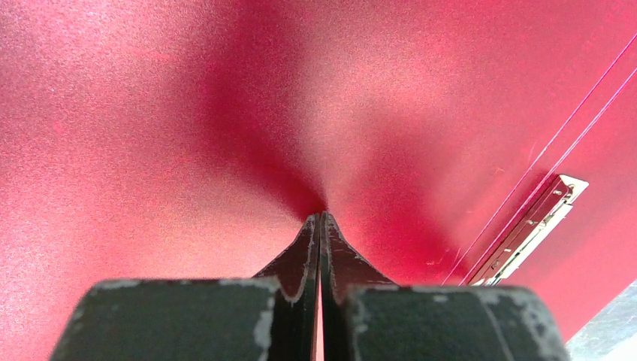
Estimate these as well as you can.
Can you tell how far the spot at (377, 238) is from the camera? 0.17 metres.
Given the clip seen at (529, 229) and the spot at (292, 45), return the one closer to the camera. The spot at (292, 45).
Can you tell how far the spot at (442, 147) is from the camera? 0.15 metres.
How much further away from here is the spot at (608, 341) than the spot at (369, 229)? 0.32 metres.
